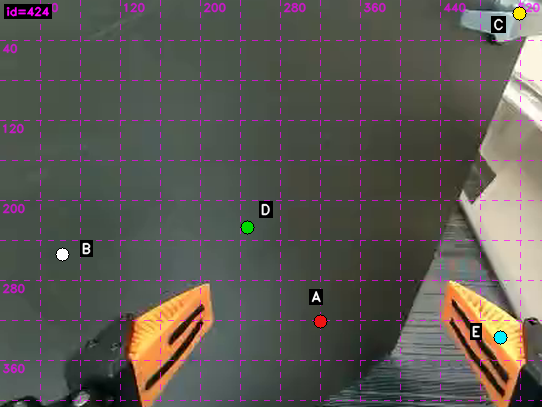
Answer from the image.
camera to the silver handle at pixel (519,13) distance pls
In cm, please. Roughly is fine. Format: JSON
{"answer_cm": 29}
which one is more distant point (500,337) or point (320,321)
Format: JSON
{"answer": "point (320,321)"}
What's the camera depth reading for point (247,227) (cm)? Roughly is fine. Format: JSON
{"answer_cm": 37}
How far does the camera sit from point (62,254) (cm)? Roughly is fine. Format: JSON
{"answer_cm": 29}
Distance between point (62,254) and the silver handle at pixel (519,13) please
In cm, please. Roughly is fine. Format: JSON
{"answer_cm": 49}
